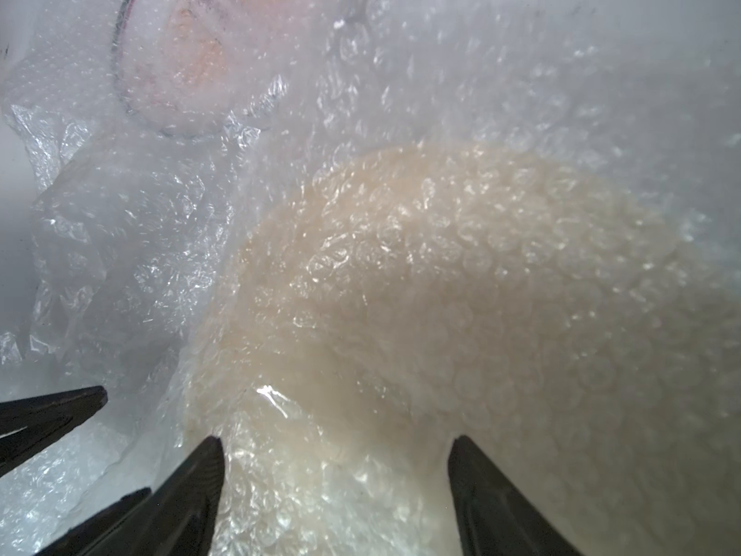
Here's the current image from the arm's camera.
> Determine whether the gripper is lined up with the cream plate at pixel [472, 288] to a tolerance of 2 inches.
nope
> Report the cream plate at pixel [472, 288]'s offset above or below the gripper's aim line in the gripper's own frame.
You'd move 2.2 centimetres up.
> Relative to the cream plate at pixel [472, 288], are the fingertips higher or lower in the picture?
The fingertips are lower in the picture.
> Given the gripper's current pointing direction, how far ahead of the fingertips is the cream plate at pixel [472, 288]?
Something like 5.7 centimetres.
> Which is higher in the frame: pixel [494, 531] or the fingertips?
In the frame, the fingertips appear higher than pixel [494, 531].
